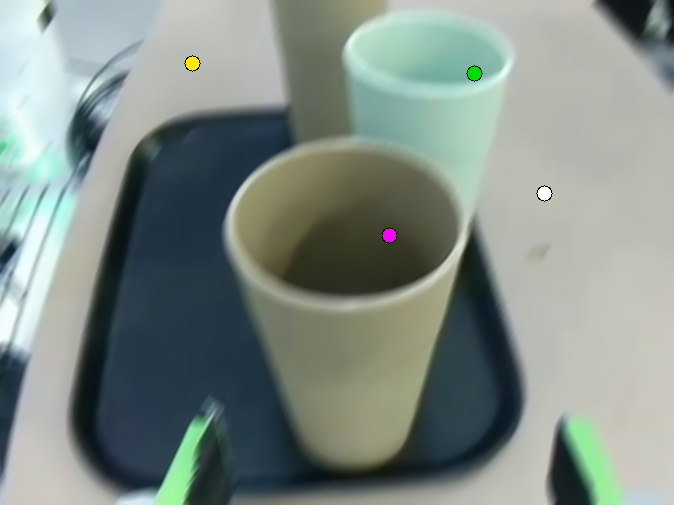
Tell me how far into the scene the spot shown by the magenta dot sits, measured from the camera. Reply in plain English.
The z-distance from the camera to the spot shown by the magenta dot is 10.5 inches.
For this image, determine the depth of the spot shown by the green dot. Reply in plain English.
The spot shown by the green dot lies at roughly 12.5 inches from the camera.
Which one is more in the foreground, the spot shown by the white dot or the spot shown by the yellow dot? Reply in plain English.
From the camera's viewpoint, the closer of the spot shown by the white dot and the spot shown by the yellow dot is the spot shown by the white dot.
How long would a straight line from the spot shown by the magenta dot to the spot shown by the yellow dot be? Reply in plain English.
The straight-line distance between the spot shown by the magenta dot and the spot shown by the yellow dot is 17.0 inches.
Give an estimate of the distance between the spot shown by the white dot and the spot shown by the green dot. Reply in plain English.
From the spot shown by the white dot to the spot shown by the green dot it is 6.6 inches.
